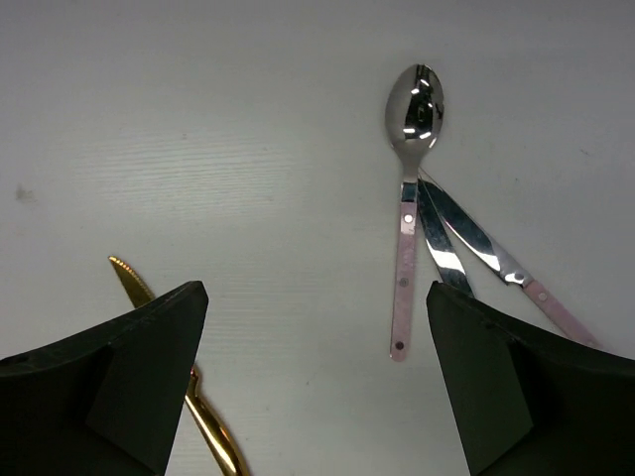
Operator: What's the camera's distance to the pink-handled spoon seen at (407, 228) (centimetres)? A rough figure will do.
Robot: The pink-handled spoon seen at (407, 228) sits 29 centimetres from the camera.
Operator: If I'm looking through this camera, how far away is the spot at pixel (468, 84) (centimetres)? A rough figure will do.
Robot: The camera is separated from the spot at pixel (468, 84) by 29 centimetres.
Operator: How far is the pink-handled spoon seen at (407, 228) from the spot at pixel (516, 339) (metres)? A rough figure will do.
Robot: The 3D distance between the pink-handled spoon seen at (407, 228) and the spot at pixel (516, 339) comes to 0.20 metres.
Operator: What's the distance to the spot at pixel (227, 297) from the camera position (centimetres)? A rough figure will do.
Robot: From where the picture was taken, the spot at pixel (227, 297) is about 30 centimetres away.
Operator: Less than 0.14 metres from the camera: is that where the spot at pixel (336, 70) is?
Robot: no
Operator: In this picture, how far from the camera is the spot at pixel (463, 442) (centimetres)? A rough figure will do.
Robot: The camera is separated from the spot at pixel (463, 442) by 11 centimetres.
